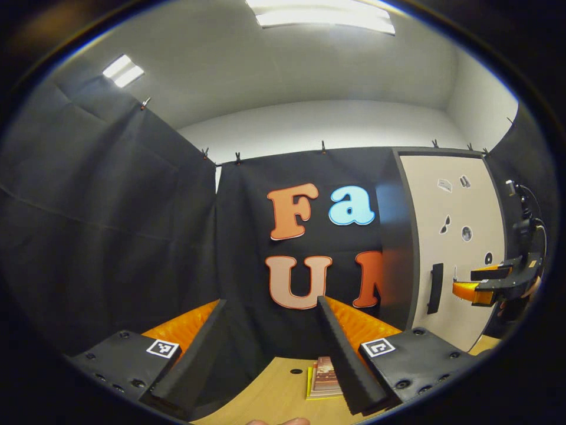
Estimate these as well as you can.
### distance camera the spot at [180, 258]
Around 727 millimetres.

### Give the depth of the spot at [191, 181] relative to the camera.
Around 893 millimetres.

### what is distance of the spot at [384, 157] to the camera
Around 937 millimetres.

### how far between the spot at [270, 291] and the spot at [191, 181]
Around 760 millimetres.

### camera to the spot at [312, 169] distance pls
Around 1028 millimetres.

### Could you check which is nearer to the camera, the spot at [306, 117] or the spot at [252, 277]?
The spot at [252, 277].

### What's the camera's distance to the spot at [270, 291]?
Around 851 millimetres.

